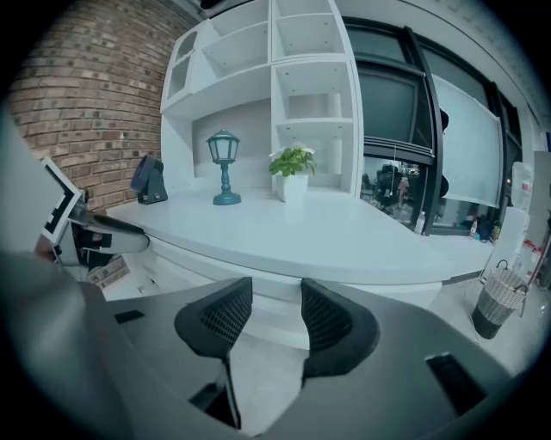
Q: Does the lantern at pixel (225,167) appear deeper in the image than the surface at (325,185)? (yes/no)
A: no
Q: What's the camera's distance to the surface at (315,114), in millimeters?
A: I'd estimate 606 mm.
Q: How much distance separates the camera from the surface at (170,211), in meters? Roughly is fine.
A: 0.25 m from the camera.
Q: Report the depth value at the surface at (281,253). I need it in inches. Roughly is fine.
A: That's 5 in.
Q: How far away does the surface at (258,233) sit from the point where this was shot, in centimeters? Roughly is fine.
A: Its depth is about 16 cm.
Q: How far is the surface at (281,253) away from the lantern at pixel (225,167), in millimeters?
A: Roughly 279 mm in a straight line.
